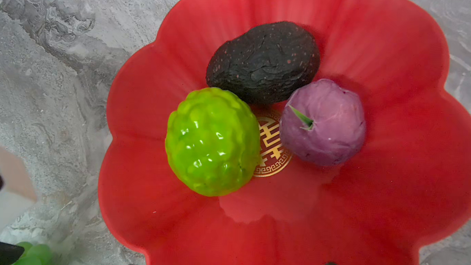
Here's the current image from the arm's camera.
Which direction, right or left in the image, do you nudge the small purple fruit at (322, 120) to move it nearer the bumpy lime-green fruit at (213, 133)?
Left

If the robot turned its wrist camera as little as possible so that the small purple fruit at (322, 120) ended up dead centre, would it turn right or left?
Right

